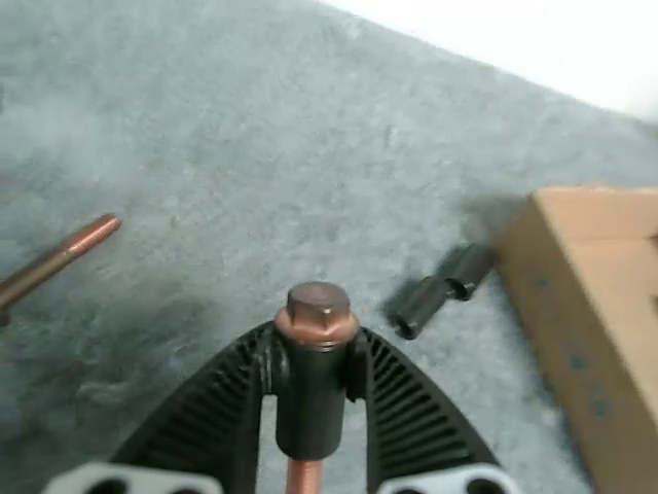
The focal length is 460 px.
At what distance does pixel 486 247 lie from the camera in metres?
0.288

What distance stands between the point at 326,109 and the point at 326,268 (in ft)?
0.470

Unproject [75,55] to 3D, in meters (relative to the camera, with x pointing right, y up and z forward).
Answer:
(-0.178, 0.129, 0.311)

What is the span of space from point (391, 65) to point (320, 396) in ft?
1.155

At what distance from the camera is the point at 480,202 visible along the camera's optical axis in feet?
1.066

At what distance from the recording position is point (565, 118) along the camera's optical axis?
1.391 feet

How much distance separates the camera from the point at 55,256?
213 millimetres

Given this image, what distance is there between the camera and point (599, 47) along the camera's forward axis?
394 millimetres

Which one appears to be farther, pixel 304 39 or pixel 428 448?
pixel 304 39

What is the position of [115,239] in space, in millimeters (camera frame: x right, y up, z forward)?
(-113, 4, 234)

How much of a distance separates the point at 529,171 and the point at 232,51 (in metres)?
0.248

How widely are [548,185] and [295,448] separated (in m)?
0.308

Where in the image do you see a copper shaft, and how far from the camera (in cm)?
[57, 260], 21.3 cm

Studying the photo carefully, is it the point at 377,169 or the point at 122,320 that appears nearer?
the point at 122,320

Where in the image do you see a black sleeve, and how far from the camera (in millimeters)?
(311, 407), 115 millimeters

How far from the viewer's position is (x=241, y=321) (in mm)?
224

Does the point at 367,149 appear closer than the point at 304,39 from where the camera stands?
Yes

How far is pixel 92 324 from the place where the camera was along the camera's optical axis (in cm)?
20.5

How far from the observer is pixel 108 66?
0.312m
